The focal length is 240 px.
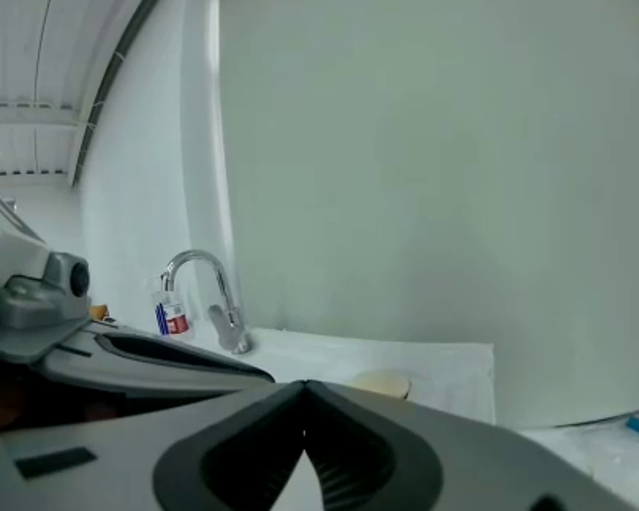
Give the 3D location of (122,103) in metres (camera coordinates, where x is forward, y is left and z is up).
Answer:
(1.154, 1.294, 1.038)

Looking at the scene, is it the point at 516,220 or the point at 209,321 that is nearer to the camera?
the point at 516,220

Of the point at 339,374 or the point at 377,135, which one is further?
the point at 377,135

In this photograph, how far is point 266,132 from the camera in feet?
2.41

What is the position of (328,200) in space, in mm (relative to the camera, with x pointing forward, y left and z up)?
(645, -24, 151)

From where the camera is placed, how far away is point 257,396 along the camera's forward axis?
0.271 feet

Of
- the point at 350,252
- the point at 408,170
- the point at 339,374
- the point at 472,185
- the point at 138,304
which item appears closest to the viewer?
the point at 339,374

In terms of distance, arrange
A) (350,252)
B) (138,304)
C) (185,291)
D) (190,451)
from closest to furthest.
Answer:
1. (190,451)
2. (350,252)
3. (185,291)
4. (138,304)

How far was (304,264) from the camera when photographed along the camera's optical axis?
70.6 cm

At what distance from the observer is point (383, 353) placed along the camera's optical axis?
15.57 inches

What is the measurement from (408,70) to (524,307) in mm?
605

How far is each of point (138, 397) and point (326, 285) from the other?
0.62m

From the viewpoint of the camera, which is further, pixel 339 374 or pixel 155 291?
pixel 155 291

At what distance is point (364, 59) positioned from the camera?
1.764 feet

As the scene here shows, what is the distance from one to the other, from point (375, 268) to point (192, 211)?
0.62m

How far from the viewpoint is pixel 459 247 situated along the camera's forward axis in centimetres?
49.1

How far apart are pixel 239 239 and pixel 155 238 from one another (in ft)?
1.34

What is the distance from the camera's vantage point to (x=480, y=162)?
446 mm

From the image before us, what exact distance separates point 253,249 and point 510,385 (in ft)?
2.77

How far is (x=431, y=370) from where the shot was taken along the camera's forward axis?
13.54 inches

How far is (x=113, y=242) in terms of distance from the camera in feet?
4.43

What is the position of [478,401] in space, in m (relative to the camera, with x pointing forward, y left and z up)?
(0.254, -0.211, -0.188)

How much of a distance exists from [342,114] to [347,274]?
0.43 m
